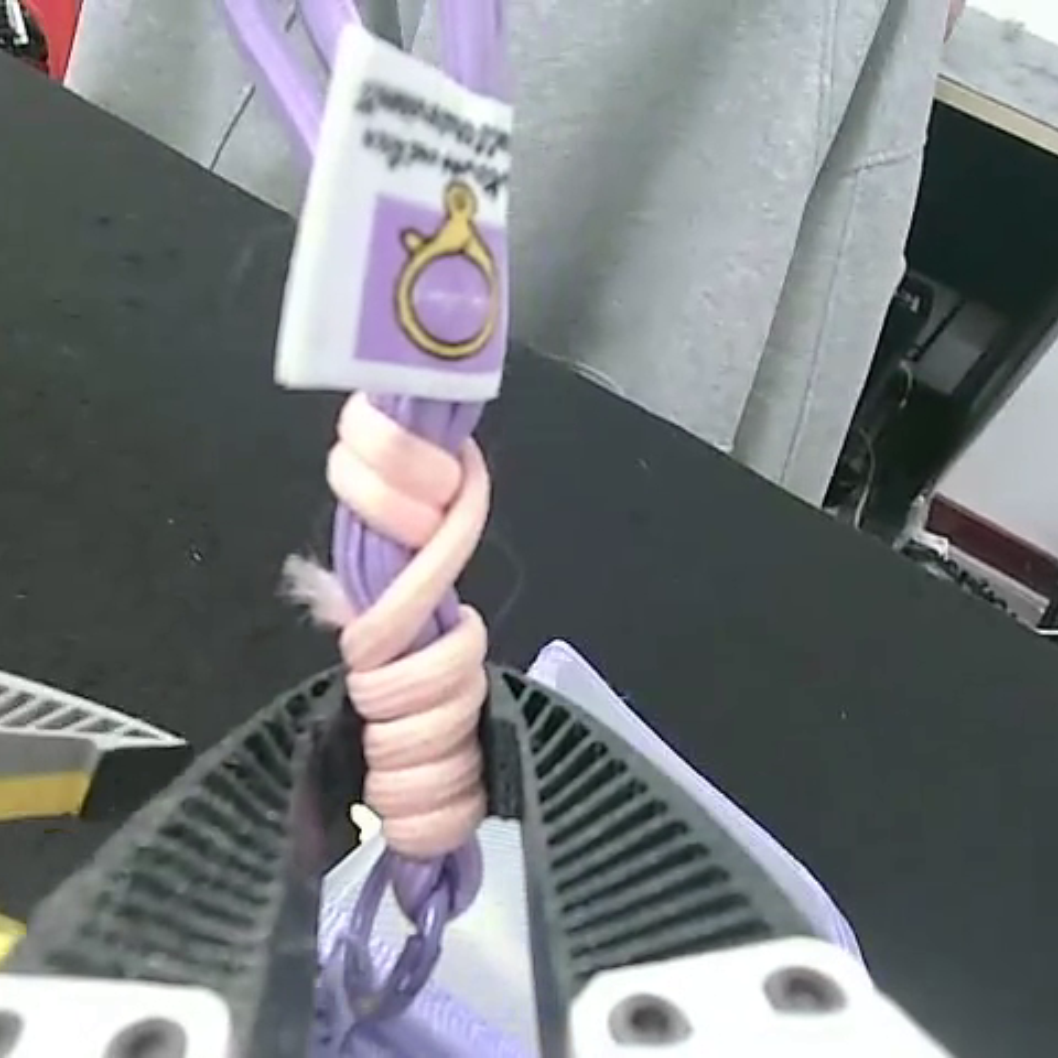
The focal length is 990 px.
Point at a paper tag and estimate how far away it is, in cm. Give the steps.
Location: (397, 281)
Edges: (384, 391), (437, 71)
Apparent size = √((437 − 384)² + (391 − 71)²) = 324 px
Real size ≈ 3.1 cm
Distance from the camera = focal length × real size / apparent size = 990 × 3.1 / 324 = 9.5 cm
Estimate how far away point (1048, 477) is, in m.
1.546
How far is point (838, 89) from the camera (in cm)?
48.4
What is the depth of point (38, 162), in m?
0.469
